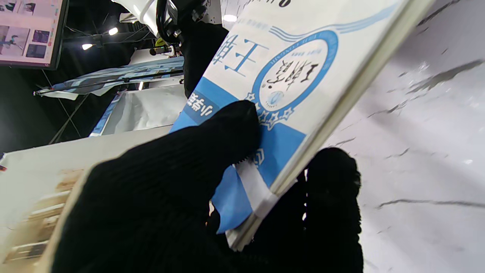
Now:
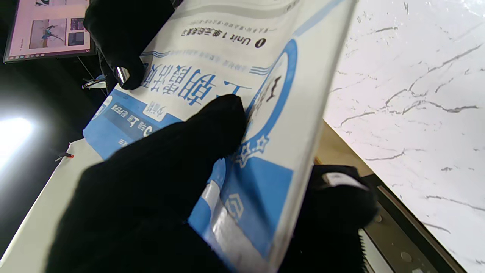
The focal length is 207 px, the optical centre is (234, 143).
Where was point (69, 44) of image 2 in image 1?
[28, 55]
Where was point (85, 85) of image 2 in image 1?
[38, 92]
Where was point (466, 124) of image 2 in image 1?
hidden
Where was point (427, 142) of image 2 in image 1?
hidden
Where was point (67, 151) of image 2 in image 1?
[1, 163]
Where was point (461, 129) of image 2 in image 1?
hidden
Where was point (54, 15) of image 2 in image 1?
[16, 23]
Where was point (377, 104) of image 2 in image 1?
hidden
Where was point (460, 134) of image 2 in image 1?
hidden
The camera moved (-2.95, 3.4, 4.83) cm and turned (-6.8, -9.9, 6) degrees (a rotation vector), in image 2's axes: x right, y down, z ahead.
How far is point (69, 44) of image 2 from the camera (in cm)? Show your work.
Same point in image 1: (28, 55)
Lens distortion: too large to triangulate
Depth ≈ 74.9 cm
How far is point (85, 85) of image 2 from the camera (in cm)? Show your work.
Same point in image 1: (38, 92)
Lens distortion: small
With the camera's turn undone = (38, 92) rotated by (6.8, 9.9, -6) degrees = (88, 91)
Disparity in y = 91 − 85 = 6 px, too small to triangulate
Depth ≈ 158.6 cm
